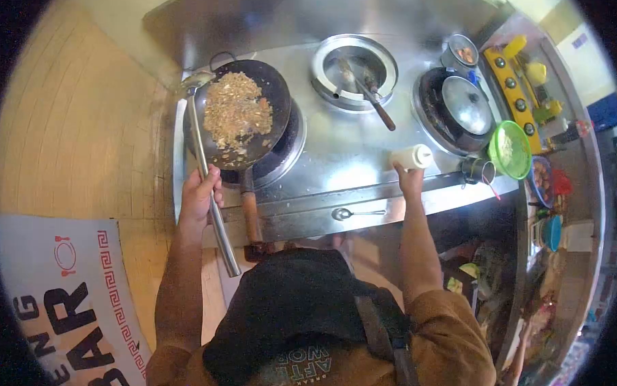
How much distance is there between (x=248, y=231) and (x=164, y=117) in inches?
32.14

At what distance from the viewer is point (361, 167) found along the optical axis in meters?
0.66

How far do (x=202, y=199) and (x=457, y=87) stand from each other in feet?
2.65

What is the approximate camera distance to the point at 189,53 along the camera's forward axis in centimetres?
71.4

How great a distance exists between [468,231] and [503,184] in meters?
0.49

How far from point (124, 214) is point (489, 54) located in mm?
1647

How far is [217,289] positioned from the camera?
3.697 ft

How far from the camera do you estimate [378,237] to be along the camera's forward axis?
1.25m

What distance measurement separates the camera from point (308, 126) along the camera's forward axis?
2.207 ft

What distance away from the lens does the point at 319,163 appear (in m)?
0.65

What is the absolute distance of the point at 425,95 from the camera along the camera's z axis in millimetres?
601

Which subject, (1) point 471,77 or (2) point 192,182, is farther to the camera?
(1) point 471,77

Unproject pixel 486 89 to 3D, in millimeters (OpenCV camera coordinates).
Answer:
(792, -460, 589)

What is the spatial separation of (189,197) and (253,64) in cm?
47.6

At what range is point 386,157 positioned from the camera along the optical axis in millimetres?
653

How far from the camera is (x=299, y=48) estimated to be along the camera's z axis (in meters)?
0.72

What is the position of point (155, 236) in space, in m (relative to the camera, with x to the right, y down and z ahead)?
(-0.640, 0.184, 0.693)

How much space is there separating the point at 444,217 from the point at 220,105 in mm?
1232

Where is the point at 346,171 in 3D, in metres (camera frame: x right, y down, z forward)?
(0.120, -0.068, 0.652)
